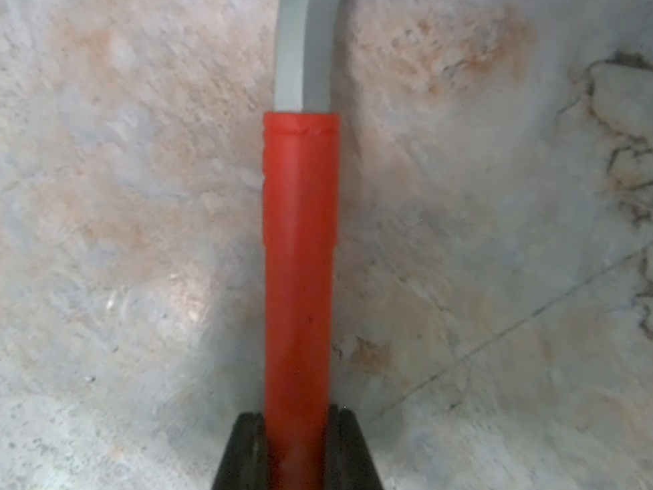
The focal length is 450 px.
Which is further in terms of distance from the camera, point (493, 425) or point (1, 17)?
point (493, 425)

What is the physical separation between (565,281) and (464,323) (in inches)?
0.83

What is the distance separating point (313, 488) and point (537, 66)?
0.280 feet

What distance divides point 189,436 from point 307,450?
0.099 feet

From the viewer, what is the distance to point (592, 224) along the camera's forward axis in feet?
0.308

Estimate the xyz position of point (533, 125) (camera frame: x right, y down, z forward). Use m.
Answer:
(0.039, -0.022, 0.088)

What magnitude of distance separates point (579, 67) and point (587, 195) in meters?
0.023

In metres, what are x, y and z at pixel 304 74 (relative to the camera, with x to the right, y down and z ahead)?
(-0.004, -0.028, 0.075)

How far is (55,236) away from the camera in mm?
89

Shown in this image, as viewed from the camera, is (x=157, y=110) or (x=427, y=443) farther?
(x=427, y=443)

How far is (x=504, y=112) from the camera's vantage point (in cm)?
8.7

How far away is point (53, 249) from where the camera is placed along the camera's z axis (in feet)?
0.295

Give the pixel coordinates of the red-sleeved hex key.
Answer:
(300,270)

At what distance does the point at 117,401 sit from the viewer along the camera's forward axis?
0.100m

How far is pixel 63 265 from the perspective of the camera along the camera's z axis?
0.091 metres

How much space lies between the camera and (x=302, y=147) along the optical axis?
7.5cm

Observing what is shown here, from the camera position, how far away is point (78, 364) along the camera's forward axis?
98 mm
